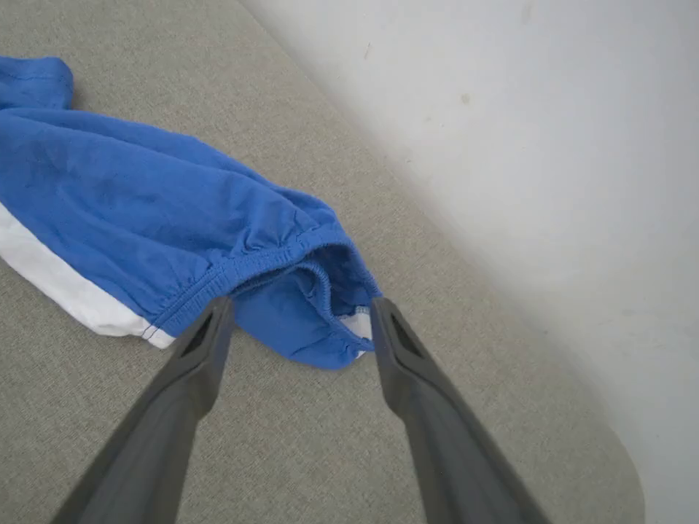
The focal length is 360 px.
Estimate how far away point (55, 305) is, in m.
0.233
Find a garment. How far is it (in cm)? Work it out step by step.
Location: (144, 228)
Edge pixels: (60, 306), (157, 128)
Size in the image = √((157 - 60)² + (306 - 128)²) = 203 px
Real size ≈ 13.5 cm
Depth = focal length · real size / size in the image = 360 · 13.5 / 203 = 23.9 cm
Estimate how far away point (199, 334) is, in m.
0.093
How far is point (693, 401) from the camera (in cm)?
32.9
